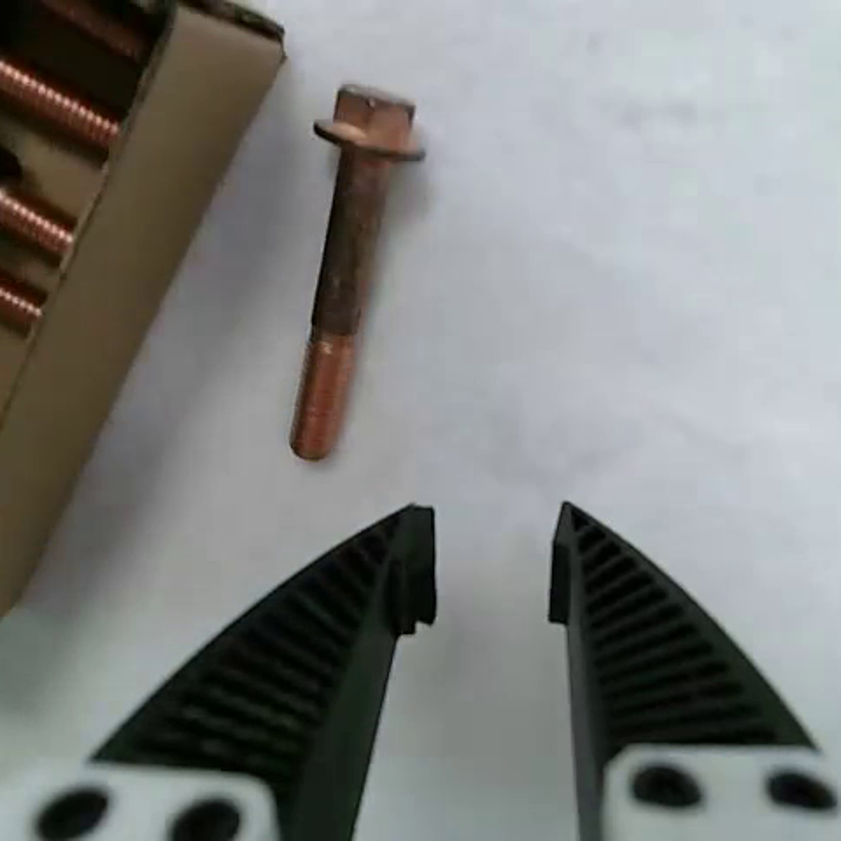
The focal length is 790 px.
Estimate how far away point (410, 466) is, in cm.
19.0
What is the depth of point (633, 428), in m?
0.183
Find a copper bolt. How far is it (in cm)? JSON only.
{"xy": [347, 265], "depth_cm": 16.6}
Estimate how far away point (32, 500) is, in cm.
17.5
